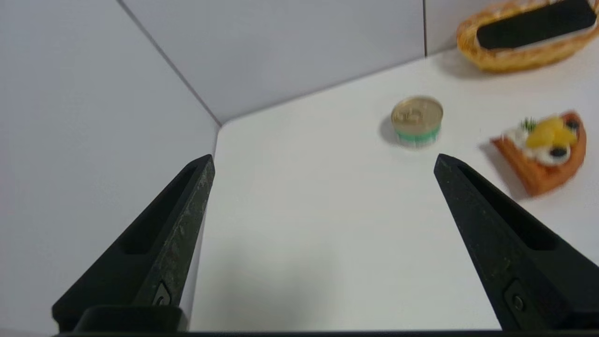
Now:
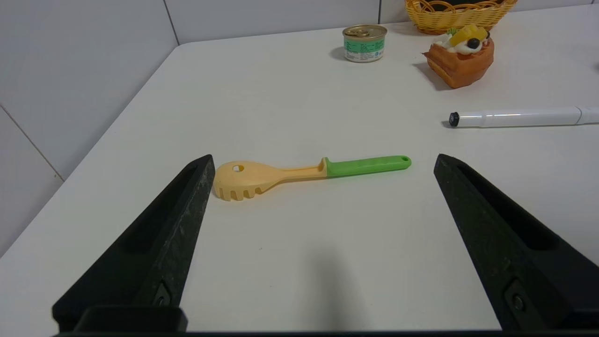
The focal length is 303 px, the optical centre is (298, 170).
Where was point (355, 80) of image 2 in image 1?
[414, 184]
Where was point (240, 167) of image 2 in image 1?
out of view
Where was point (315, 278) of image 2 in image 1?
out of view
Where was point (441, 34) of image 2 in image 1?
[508, 75]
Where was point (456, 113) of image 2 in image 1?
hidden
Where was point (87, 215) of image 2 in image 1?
out of view
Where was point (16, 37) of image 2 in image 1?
hidden
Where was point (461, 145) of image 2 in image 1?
hidden
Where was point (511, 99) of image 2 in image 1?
out of view
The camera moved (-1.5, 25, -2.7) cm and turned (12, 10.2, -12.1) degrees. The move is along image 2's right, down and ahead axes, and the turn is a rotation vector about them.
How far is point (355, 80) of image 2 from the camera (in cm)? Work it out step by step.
Match in image 1: (414, 184)
Lens distortion: small
With the camera's turn undone = (414, 184) rotated by (-12, -10.2, 12.1) degrees = (347, 265)
Disparity in y = 265 − 80 = 185 px
Pixels from centre = 265 − 170 = 95 px
Depth = (focal length × move down − pixels from centre × move ahead) / disparity = (303 × 25 − 95 × (-2.7)) / 185 = (7575 − (-256.5)) / 185 = 7831.5 / 185 = 42.3 cm
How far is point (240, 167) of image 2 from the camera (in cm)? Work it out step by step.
Match in image 1: out of view, so can't triangulate
Depth ≈ 27.1 cm
